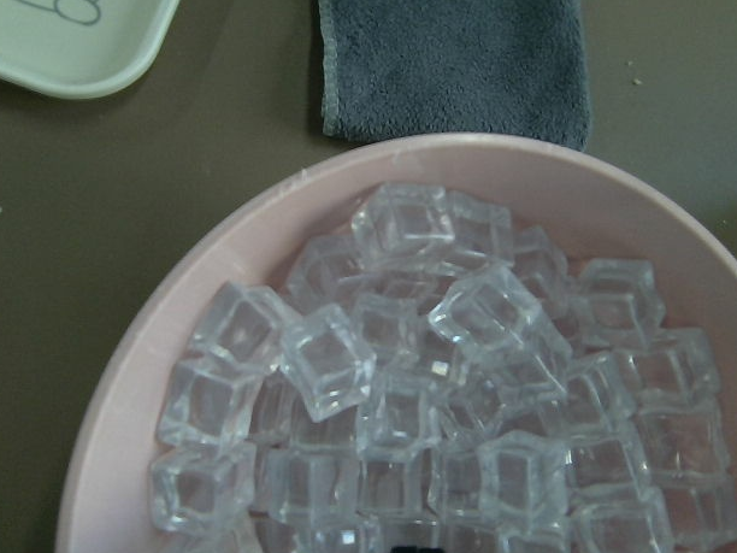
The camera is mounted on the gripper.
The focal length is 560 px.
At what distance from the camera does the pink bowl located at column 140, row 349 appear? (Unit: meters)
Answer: About 0.134 meters.
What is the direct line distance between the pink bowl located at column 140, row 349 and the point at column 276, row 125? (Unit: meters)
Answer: ~0.136 meters
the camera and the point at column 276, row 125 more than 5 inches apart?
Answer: yes
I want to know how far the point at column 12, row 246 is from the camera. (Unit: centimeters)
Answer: 21.5 centimeters.
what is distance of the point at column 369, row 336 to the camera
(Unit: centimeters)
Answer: It's 17.3 centimeters away.
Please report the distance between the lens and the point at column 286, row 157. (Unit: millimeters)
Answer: Somewhere near 240 millimeters.
